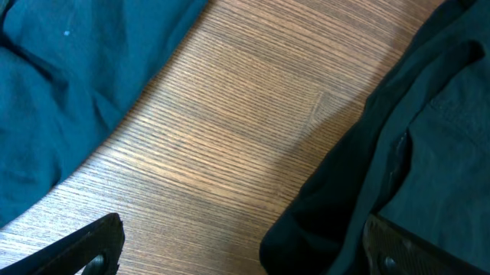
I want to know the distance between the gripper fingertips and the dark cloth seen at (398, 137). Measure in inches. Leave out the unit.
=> 5.5
